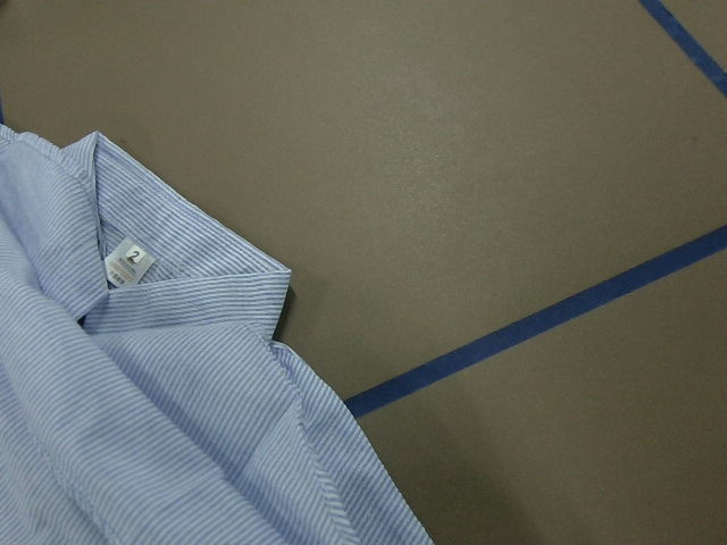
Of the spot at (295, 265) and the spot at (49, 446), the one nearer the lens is the spot at (49, 446).
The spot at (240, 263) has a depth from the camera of 28 cm.
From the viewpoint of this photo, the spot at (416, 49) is 32 cm away.
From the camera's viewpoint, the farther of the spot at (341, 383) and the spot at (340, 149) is the spot at (340, 149).
